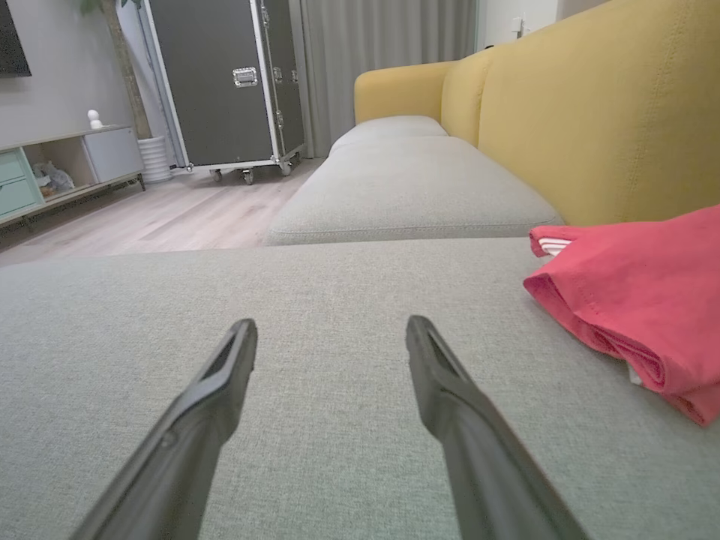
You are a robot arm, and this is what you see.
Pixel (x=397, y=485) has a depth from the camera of 18 cm.
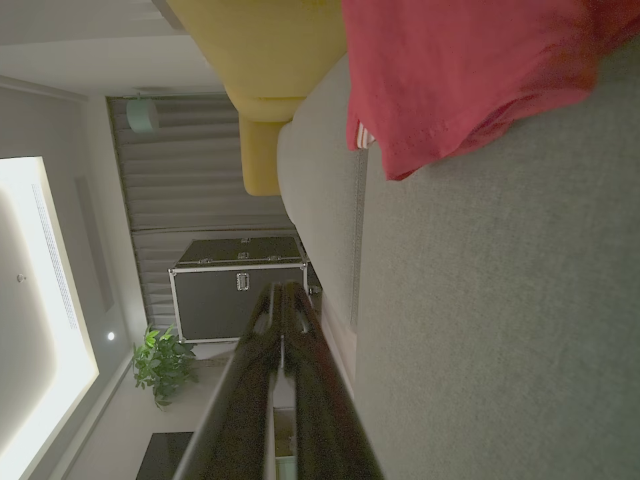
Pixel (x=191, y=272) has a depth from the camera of 263 cm.
